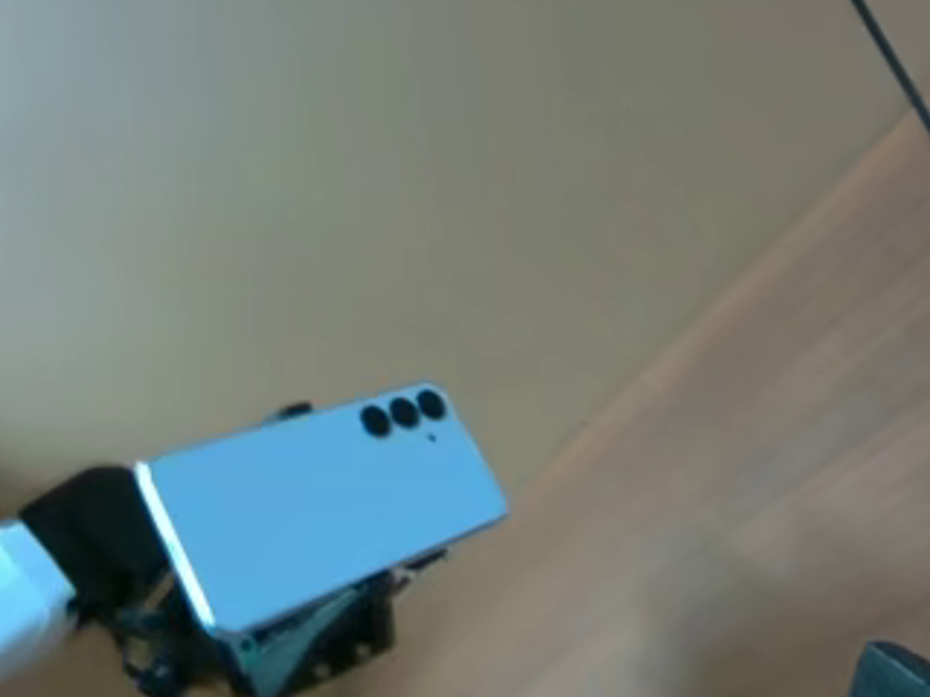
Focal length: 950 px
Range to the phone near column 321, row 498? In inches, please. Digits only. 14
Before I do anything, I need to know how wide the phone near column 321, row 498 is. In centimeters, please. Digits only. 7
